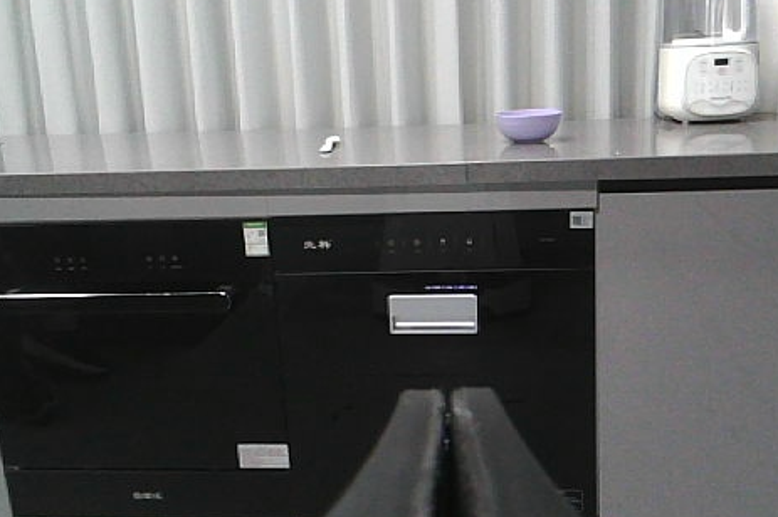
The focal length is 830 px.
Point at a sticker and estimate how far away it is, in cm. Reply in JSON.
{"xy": [269, 454], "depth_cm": 163.4}
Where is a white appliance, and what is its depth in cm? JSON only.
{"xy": [706, 79], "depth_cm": 177.5}
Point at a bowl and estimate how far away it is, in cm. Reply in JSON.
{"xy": [523, 125], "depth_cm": 159.8}
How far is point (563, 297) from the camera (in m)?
1.499
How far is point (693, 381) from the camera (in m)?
1.516
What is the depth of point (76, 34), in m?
2.145
